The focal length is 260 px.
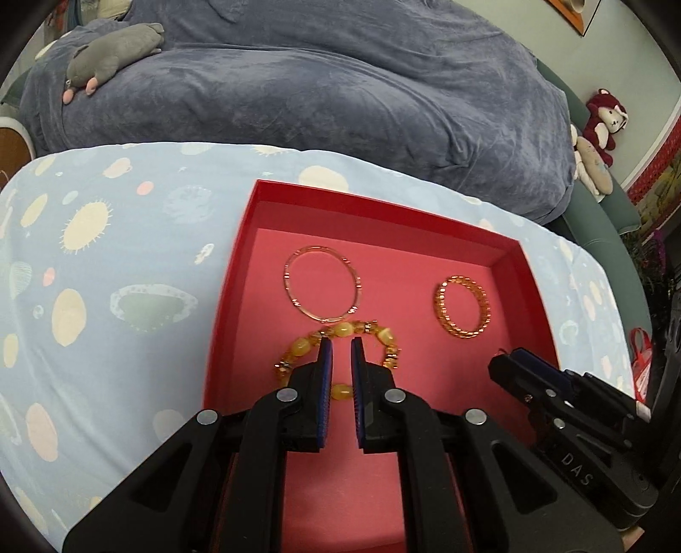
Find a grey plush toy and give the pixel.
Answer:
[115,50]

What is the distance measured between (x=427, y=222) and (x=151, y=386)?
0.749ft

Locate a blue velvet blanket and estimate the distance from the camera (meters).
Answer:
[340,85], 0.547 meters

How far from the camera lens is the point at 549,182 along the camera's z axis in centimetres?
73.9

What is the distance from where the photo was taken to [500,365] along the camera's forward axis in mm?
132

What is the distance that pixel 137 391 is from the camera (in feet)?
0.376

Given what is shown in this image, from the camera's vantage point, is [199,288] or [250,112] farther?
[250,112]

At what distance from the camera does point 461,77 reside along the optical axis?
2.433 ft

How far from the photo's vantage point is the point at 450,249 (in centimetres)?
22.3

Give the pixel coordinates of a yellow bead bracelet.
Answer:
(340,361)

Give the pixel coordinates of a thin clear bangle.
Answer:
(322,283)

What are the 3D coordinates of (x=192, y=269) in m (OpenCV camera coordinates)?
(-0.107, -0.005, 0.167)

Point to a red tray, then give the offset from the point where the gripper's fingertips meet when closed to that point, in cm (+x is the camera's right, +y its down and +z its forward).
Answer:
(382, 212), offset (3.1, -8.2, 5.6)

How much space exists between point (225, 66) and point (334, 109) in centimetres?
35.8

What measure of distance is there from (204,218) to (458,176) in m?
0.756

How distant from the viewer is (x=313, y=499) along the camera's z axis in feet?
0.366

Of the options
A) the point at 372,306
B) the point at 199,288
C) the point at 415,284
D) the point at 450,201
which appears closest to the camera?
the point at 199,288

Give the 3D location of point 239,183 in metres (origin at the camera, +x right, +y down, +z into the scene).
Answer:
(-0.094, -0.086, 0.220)

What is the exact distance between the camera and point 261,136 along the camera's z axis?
0.586 meters

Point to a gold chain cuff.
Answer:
(461, 312)

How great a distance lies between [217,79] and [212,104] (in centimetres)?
7.8

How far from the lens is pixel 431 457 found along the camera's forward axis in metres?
0.050

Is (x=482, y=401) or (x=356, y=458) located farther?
(x=482, y=401)
